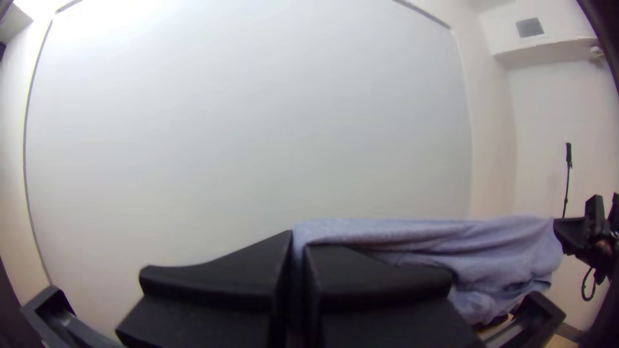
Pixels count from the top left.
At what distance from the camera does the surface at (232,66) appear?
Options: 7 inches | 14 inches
14 inches
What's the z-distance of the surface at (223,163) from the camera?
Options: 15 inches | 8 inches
15 inches
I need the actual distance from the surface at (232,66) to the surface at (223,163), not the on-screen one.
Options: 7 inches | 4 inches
7 inches
